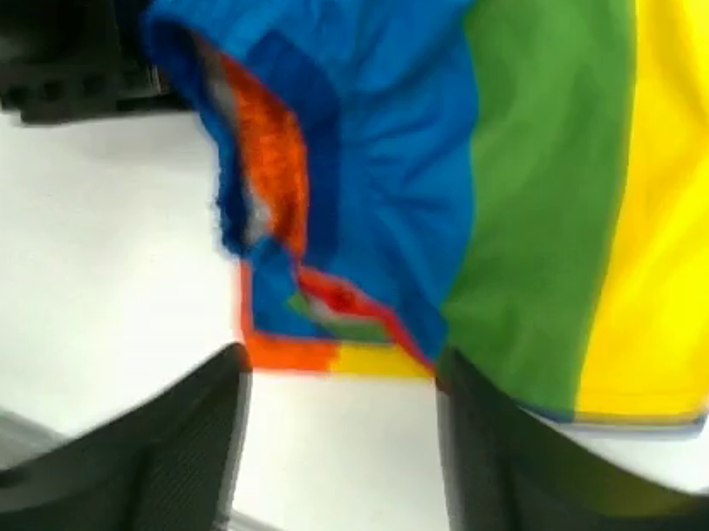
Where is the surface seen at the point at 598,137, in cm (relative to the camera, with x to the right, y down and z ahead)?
(9.2, -4.8, 25.4)

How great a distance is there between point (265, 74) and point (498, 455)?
181mm

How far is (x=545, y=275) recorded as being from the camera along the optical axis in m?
0.263

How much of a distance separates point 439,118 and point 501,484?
228mm

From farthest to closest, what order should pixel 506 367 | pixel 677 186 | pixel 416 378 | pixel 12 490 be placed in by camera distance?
pixel 416 378 > pixel 506 367 > pixel 677 186 > pixel 12 490

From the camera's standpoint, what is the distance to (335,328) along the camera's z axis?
33.0cm

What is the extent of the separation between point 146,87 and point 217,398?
0.572 ft

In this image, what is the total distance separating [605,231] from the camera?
0.251 meters

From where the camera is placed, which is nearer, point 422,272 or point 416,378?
point 422,272

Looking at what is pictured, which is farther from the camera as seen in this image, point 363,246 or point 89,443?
point 363,246

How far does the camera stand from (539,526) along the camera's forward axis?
0.061 m

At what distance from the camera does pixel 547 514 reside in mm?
63

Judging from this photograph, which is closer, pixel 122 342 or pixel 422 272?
pixel 422 272

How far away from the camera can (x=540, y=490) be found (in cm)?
7.2

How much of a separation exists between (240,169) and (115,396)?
17.2cm

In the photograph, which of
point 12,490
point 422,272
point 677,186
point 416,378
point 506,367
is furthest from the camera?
point 416,378

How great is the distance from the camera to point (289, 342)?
0.343m

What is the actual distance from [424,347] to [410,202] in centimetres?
6.4

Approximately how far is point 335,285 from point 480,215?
2.73 inches

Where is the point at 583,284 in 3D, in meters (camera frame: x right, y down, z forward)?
(0.087, 0.007, 0.254)

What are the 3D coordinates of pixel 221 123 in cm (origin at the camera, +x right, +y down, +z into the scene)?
(-5.5, -5.8, 28.1)

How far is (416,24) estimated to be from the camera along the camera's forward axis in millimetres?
247

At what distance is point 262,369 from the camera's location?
35.7cm
